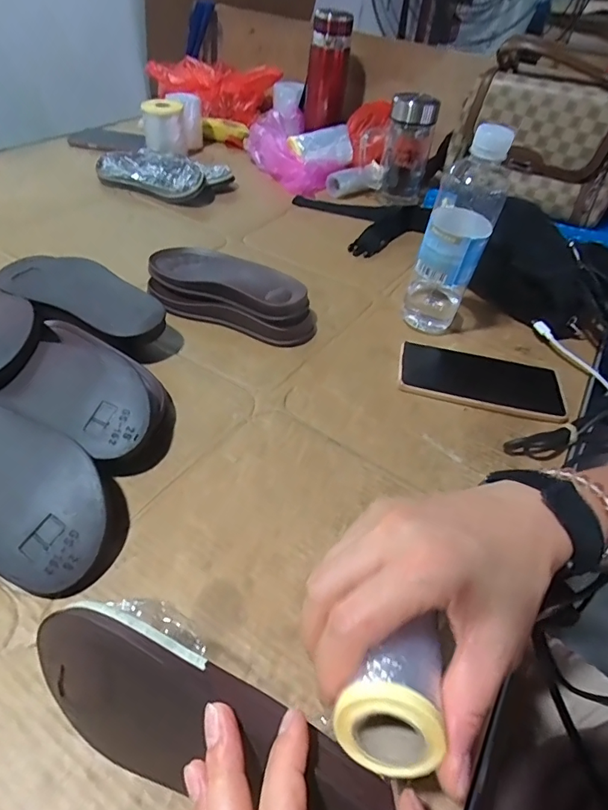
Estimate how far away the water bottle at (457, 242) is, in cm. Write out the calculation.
Opposite edges: (496, 124), (424, 332)
Physical size ≈ 22.6 cm
Size in the image = √((496 − 424)² + (332 − 124)²) = 220 px
Focal length ≈ 450 px
Depth = focal length × physical size ÷ size in the image = 450 × 22.6 ÷ 220 = 46.2 cm
